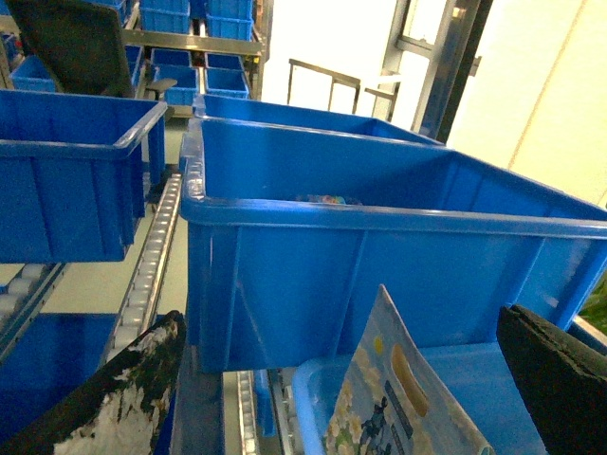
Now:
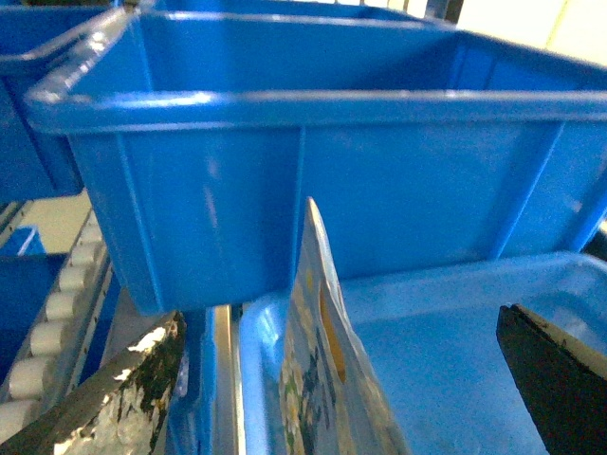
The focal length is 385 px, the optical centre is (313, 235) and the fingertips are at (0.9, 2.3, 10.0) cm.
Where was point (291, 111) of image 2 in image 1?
[361, 220]
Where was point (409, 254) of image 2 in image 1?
[426, 334]
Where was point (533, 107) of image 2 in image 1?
[526, 226]
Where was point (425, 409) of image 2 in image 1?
out of view
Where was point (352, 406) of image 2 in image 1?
[437, 429]
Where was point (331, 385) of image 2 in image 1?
[406, 422]
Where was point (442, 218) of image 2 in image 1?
[453, 306]
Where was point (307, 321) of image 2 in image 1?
[373, 377]
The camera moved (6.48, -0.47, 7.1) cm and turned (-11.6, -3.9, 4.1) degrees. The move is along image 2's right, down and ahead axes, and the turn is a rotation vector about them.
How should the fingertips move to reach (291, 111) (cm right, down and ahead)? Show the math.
Same point in image 1: (361, 220)
Lens distortion: small
With the camera's turn undone = (361, 220) rotated by (11.6, 3.9, -4.1) degrees = (386, 135)
Disparity in x = 386 - 291 = 95 px
Pixels from centre = 386 - 313 = 73 px
Depth = (focal length · move right - pixels from centre · move ahead) / disparity = (385 · 6.48 - 73 · 7.1) / 95 = (2494.8 - 518.3) / 95 = 1976.5 / 95 = 20.8 cm
Right of the camera = (x - centre x) · depth / focal length = (291 - 313) · 20.8 / 385 = -1.2 cm
Down from the camera = (y - centre y) · depth / focal length = (111 - 235) · 20.8 / 385 = -6.7 cm
Offset = (right, down, depth) - fingertips = (-1.2, -6.7, 20.8) - (0.9, 2.3, 10.0) = (-2.1, -9.0, 10.8) cm
Between the fingers? no
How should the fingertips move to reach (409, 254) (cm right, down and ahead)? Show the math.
Same point in image 1: (426, 334)
Lens distortion: small
With the camera's turn undone = (426, 334) rotated by (11.6, 3.9, -4.1) degrees = (455, 246)
Disparity in x = 455 - 409 = 46 px
Pixels from centre = 455 - 313 = 142 px
Depth = (focal length · move right - pixels from centre · move ahead) / disparity = (385 · 6.48 - 142 · 7.1) / 46 = (2494.8 - 1008.2) / 46 = 1486.6 / 46 = 32.3 cm
Right of the camera = (x - centre x) · depth / focal length = (409 - 313) · 32.3 / 385 = 8.1 cm
Down from the camera = (y - centre y) · depth / focal length = (254 - 235) · 32.3 / 385 = 1.6 cm
Offset = (right, down, depth) - fingertips = (8.1, 1.6, 32.3) - (0.9, 2.3, 10.0) = (7.2, -0.7, 22.3) cm
Between the fingers? no
